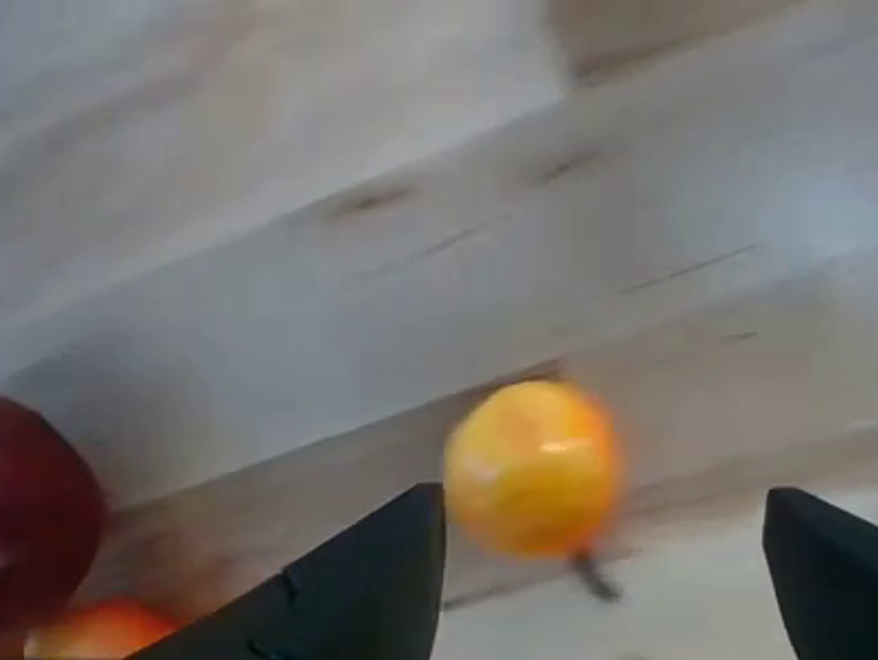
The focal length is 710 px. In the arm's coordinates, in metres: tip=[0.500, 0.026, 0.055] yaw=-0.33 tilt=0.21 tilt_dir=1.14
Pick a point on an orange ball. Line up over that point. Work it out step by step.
Orange ball: at (534, 468)
Where the gripper would land: (591, 498)
Error right in the image ≈ -0.009 m
Error up in the image ≈ 0.005 m
Image right, in the arm's axes = (cos(yaw), sin(yaw)) = (cos(-0.33), sin(-0.33)) = (0.946, -0.324)
Image up, in the arm's axes = (-sin(yaw), cos(yaw)) = (0.324, 0.946)
Move = error right × image right + error up × image up = -0.009 × (0.946, -0.324) + 0.005 × (0.324, 0.946) = (-0.007, 0.008) m
New position = tip + move = (0.500, 0.026) + (-0.007, 0.008) = (0.493, 0.034) m
Length of the move = √((-0.007)² + 0.008²) = 0.011 m
Lined up before the move (within 0.02 m)? 0.011 < 0.02, so yes
